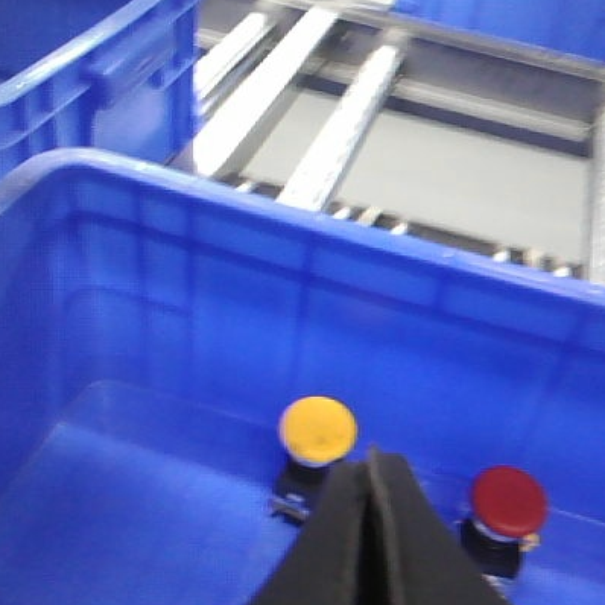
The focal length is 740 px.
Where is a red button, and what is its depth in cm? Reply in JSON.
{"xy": [508, 502], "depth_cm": 35.7}
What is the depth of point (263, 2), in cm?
87.5
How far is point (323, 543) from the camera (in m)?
0.087
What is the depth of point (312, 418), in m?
0.373
